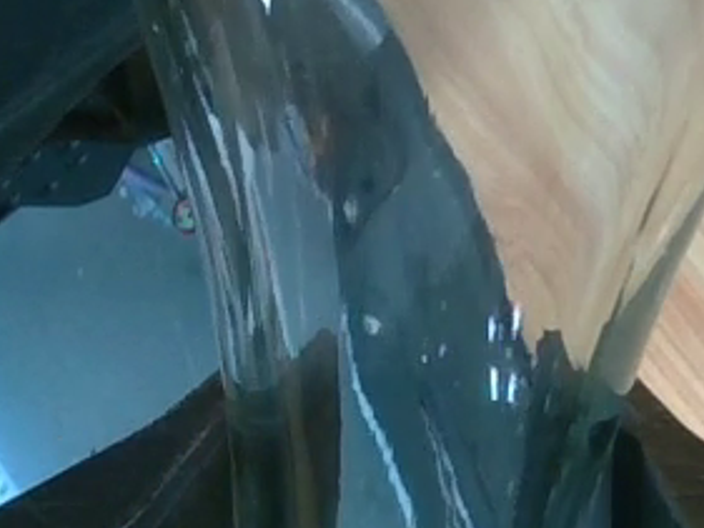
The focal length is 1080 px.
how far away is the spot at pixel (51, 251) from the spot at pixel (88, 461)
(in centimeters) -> 51.1 centimeters
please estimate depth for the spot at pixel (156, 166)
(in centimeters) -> 49.8 centimeters
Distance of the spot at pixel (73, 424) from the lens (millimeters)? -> 649 millimeters
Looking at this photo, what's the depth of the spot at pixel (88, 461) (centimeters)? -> 10.1 centimeters
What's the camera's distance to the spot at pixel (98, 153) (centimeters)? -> 34.6 centimeters
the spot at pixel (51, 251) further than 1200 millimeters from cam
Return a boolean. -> False
